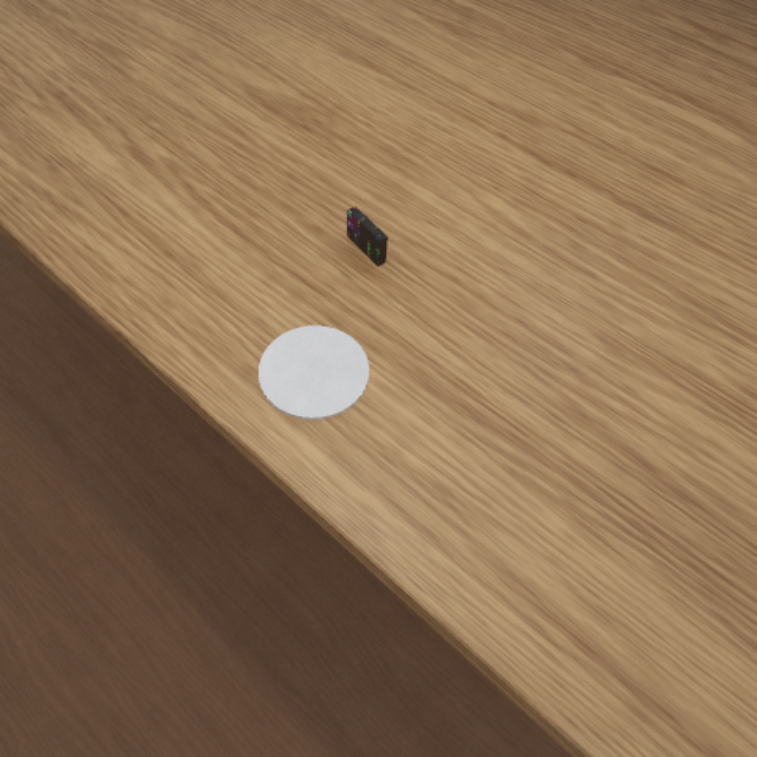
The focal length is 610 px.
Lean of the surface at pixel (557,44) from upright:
90°
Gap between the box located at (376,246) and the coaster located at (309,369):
3.6 in
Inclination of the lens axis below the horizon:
57°
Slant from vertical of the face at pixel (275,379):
90°
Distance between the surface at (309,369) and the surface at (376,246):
5.7 in
